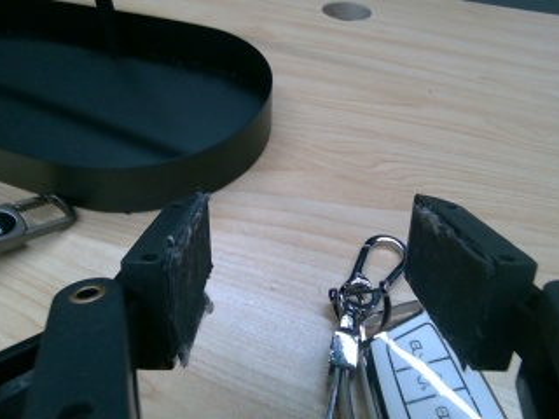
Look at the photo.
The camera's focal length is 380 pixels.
1. Looking at this photo, what's the depth of the spot @ column 420, row 370? Report lengths in millimeters.
127
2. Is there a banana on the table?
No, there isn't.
3. Is the distance from the camera to the spot at column 411, row 353 greater than the distance to the spot at column 351, row 149?
no
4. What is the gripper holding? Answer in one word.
Nothing
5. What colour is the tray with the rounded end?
Black
6. Report the depth value at the spot at column 338, row 301. Report lengths in millimeters.
152
7. I'm trying to tell which is farther from the camera, the spot at column 554, row 309 or the spot at column 275, row 229.
spot at column 275, row 229
